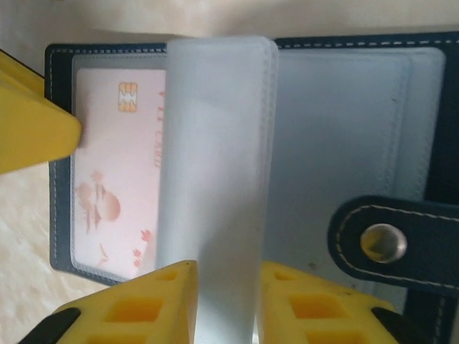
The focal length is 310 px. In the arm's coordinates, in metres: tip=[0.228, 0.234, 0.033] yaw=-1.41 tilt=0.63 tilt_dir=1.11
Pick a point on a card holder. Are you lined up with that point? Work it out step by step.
Card holder: pixel (453, 123)
Where the gripper would land if lowered straight down: (226, 275)
Offset right in the image ≈ 0.055 m
Offset up in the image ≈ 0.045 m
Image right, in the arm's axes = (cos(yaw), sin(yaw)) = (cos(-1.41), sin(-1.41)) = (0.160, -0.987)
Image up, in the arm's axes = (-sin(yaw), cos(yaw)) = (0.987, 0.160)
Move = offset right * image right + offset up * image up = 0.055 * (0.160, -0.987) + 0.045 * (0.987, 0.160) = (0.053, -0.047) m
Target = tip + move = (0.228, 0.234) + (0.053, -0.047) = (0.281, 0.187) m
Distance to move = sqrt(0.053^2 + (-0.047)^2) = 0.071 m
Lined up (within 0.02 m)? 0.071 >= 0.02, so no
